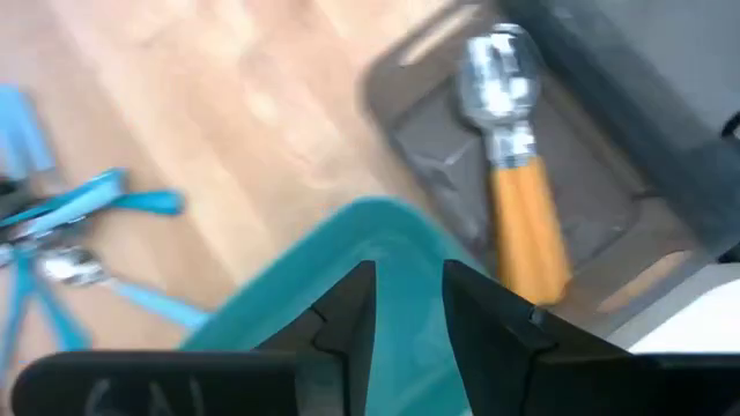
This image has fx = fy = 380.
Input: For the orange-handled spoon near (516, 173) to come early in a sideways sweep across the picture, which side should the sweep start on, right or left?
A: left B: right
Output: B
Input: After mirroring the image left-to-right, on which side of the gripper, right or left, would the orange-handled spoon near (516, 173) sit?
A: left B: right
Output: A
